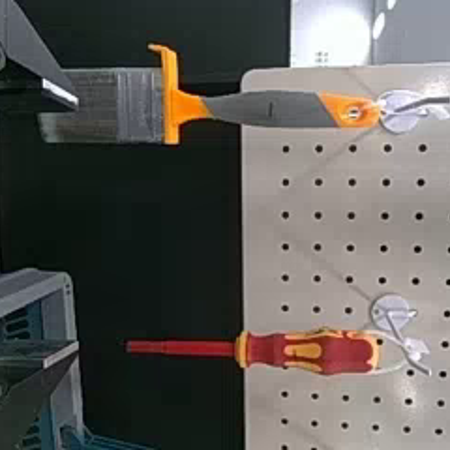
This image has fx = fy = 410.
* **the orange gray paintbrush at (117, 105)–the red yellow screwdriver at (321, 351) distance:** 22.3cm
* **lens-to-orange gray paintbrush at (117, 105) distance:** 27.8cm
